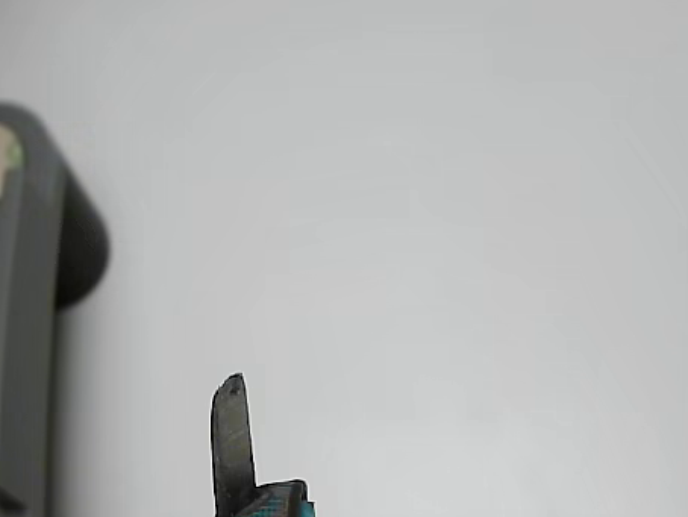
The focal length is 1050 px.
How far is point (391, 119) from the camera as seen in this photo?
0.324 m

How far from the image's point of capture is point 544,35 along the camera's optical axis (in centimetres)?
33.2

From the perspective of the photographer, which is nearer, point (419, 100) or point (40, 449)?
point (40, 449)

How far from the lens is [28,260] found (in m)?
0.258

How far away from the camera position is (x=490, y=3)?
13.45 inches

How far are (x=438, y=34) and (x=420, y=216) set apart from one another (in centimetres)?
7.1

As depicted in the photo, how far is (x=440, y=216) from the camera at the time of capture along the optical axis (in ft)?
1.001

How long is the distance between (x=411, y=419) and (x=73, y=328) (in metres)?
0.106

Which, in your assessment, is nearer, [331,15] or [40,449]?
[40,449]

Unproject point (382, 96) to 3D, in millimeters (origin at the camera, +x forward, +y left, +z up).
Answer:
(329, -12, 51)

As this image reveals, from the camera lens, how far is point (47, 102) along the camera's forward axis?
34.8 cm

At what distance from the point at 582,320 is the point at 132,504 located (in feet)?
0.440

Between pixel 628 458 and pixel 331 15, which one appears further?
pixel 331 15

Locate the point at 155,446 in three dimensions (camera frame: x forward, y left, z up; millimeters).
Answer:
(283, 53, -52)

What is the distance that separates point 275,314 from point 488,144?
8.3 centimetres

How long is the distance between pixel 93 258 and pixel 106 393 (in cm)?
4.3

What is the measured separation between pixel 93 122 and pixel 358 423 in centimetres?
14.2

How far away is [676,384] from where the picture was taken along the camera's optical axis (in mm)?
270

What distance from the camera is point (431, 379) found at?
0.923 feet

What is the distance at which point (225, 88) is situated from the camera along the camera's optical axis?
1.113 ft

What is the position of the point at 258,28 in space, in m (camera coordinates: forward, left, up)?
(0.351, 0.030, 0.080)
